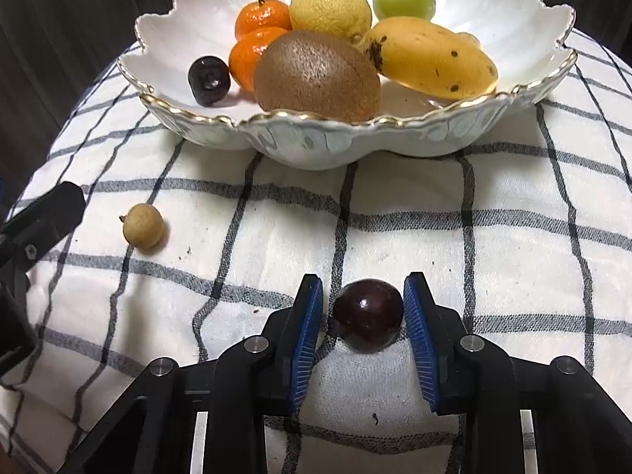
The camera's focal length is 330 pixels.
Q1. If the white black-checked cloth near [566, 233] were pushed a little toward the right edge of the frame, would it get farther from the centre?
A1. yes

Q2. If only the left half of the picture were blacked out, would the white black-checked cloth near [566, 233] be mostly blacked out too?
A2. no

